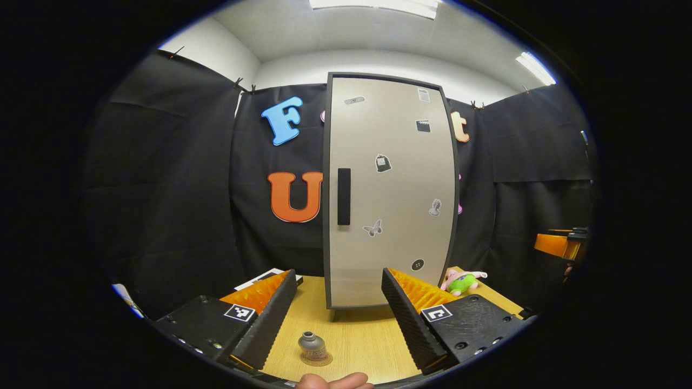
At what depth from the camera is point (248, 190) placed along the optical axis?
2.791 ft

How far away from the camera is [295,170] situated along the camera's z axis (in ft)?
2.87

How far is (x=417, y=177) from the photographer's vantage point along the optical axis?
1.380ft

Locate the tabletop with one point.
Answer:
(351, 329)

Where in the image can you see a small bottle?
(312,346)

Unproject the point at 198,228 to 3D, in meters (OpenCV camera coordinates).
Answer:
(-0.734, 0.181, 0.627)

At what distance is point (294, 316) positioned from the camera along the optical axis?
471mm

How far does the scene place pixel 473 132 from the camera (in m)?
0.84

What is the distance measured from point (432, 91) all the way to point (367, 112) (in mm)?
266

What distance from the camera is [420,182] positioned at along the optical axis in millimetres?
422

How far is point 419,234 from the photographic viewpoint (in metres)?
0.43

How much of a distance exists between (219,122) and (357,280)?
1092 millimetres

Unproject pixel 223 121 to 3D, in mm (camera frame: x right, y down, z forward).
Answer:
(-703, -497, 726)

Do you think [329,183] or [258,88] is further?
[258,88]

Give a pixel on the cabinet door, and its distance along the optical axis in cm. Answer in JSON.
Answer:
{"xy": [389, 189], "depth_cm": 41.9}

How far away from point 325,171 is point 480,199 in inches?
39.28

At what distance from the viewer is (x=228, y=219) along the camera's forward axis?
81.3 cm

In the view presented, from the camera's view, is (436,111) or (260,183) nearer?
(436,111)

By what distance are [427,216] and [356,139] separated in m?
0.30
